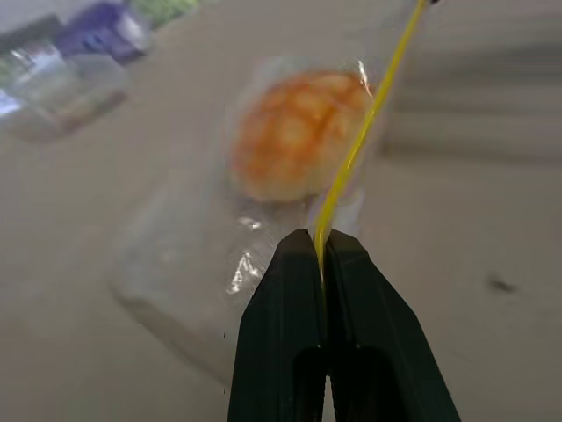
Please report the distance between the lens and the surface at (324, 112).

about 6.2 in

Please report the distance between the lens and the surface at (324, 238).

about 3.3 in

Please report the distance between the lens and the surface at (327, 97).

about 6.4 in

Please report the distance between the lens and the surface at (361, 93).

about 6.6 in

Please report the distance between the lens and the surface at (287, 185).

about 6.1 in

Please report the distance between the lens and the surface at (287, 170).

about 6.0 in

